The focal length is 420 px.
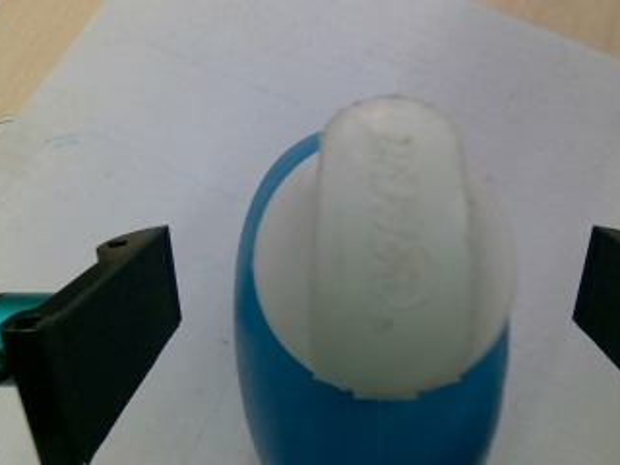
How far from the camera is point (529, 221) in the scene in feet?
0.78

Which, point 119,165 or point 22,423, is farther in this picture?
point 119,165

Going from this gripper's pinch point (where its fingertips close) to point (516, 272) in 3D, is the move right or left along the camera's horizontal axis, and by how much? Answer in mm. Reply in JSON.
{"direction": "right", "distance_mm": 98}

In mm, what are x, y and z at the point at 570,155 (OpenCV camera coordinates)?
(161, -47, 247)

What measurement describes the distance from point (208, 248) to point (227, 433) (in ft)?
0.33

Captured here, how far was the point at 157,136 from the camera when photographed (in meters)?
0.27

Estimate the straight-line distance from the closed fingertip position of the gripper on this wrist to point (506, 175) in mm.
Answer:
174

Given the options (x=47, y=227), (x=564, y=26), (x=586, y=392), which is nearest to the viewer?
(x=586, y=392)

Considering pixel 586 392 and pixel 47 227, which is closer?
pixel 586 392

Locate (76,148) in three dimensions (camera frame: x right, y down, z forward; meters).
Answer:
(-0.146, -0.053, 0.272)

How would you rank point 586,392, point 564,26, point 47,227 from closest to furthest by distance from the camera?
point 586,392, point 47,227, point 564,26

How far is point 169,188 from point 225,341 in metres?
0.10

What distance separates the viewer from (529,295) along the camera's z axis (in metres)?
0.23

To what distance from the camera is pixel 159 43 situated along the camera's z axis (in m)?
0.29

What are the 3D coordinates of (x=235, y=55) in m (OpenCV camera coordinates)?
(-0.049, -0.118, 0.282)

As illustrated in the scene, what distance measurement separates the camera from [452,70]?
268mm

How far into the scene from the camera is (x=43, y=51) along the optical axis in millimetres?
313

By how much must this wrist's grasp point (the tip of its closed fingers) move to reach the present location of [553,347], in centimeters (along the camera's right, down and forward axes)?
(11.4, 5.6, 10.7)

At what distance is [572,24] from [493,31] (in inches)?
2.93

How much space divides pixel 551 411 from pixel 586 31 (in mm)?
265

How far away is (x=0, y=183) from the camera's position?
27.0cm

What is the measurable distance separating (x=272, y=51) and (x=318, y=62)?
32mm

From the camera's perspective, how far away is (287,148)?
0.26 metres

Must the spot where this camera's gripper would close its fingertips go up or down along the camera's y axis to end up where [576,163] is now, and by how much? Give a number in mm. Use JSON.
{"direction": "up", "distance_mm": 49}

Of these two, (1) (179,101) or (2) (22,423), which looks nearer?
(2) (22,423)

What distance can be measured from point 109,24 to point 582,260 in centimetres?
34.1

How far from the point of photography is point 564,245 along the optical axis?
0.23 meters
